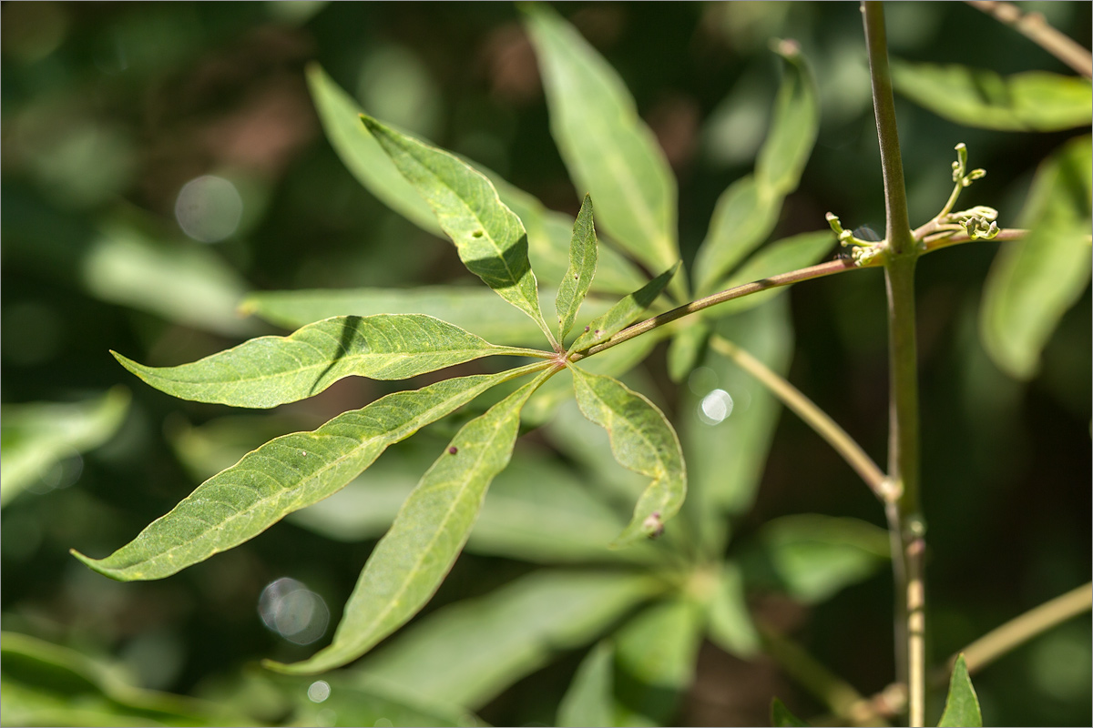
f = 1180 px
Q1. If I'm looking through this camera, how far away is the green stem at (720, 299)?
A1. 0.208 m.

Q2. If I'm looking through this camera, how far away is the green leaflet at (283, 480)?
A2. 0.198 m.

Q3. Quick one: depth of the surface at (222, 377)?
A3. 0.203 m.

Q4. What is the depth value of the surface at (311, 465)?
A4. 0.199 m.

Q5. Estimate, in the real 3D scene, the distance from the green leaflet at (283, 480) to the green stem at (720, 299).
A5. 0.081 m.

